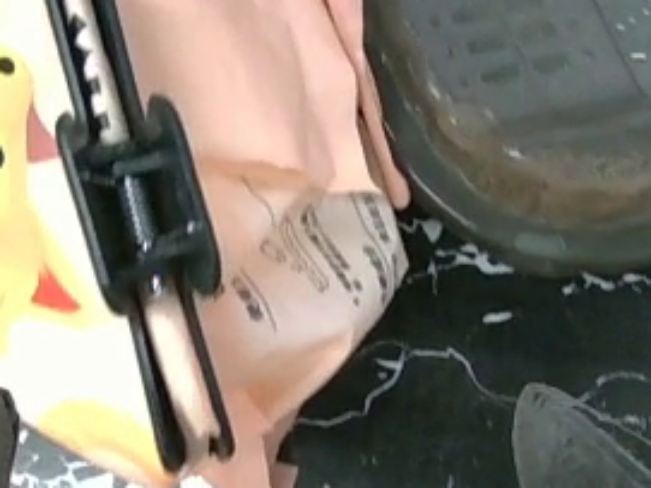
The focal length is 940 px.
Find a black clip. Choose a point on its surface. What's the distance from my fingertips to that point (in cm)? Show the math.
Where the fingertips would meet: at (267, 417), depth ~ 14.9 cm
Black clip: at (138, 193), depth ~ 17.3 cm
Ahead = object depth - fingertip depth = 17.3 - 14.9 = 2.4 cm
Right of the fingertips ~ -2.4 cm
Down from the fingertips ~ -3.8 cm
Total distance = sqrt(ahead**2 + right**2 + down**2) = sqrt(2.4**2 + (-2.4)**2 + (-3.8)**2) = 5.1 cm
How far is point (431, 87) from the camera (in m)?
0.27
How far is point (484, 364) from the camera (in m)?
0.34
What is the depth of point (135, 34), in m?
0.20
